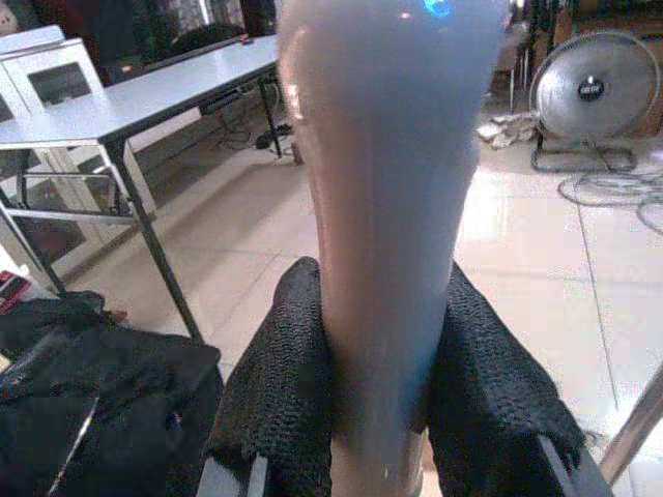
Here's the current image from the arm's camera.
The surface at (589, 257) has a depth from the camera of 1247 mm.
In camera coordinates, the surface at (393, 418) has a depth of 69 mm.
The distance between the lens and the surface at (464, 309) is 76 mm.
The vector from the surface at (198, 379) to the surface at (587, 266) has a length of 1094 mm.
